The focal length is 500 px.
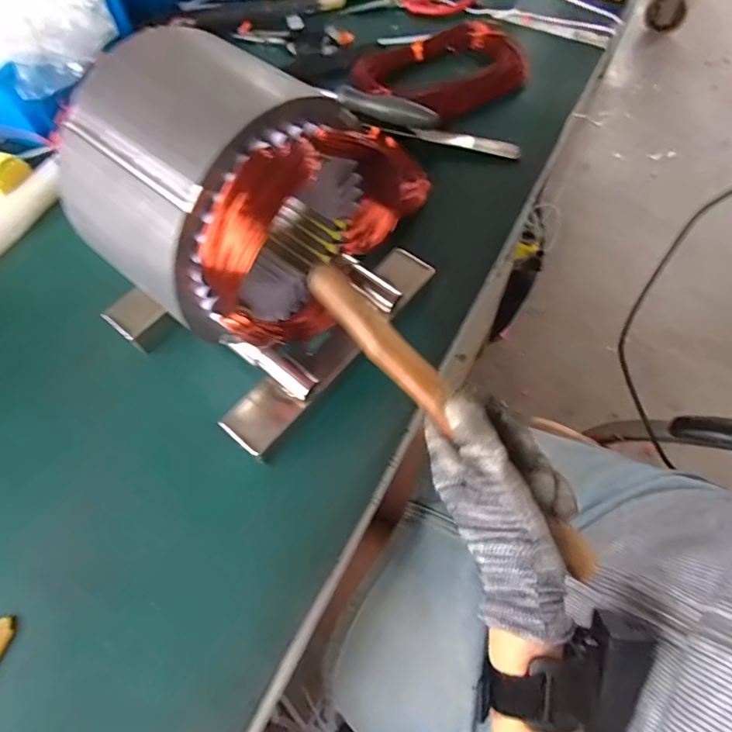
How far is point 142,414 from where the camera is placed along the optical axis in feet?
1.320

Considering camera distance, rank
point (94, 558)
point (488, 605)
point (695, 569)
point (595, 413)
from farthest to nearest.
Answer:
1. point (595, 413)
2. point (94, 558)
3. point (695, 569)
4. point (488, 605)

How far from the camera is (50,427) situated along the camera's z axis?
39.3 cm

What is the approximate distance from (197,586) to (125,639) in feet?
0.163

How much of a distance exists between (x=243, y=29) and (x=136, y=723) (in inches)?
26.63

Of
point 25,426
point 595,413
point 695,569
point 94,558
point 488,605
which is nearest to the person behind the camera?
point 488,605

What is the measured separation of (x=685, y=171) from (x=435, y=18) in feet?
3.649

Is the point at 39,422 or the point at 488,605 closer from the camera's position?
the point at 488,605

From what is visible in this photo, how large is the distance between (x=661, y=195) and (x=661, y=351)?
0.488 m

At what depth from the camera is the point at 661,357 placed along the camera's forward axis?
1183 millimetres

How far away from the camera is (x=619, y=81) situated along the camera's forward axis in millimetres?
1412

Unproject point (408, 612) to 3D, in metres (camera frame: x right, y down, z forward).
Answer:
(0.039, 0.225, 0.458)

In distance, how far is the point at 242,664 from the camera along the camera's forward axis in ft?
1.001

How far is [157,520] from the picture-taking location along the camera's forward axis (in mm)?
363

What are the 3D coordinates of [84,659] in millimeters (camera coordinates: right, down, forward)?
(-173, 180, 308)

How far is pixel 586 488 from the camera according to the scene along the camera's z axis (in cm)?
46.8

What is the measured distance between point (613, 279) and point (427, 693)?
107.6cm

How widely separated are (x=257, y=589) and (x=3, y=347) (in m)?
0.294

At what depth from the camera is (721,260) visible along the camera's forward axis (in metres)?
1.300

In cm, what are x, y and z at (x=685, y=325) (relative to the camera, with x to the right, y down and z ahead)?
(75.3, -9.6, 118.3)

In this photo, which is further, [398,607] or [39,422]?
[398,607]

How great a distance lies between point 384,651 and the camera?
1.467 feet

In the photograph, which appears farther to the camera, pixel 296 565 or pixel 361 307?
pixel 296 565
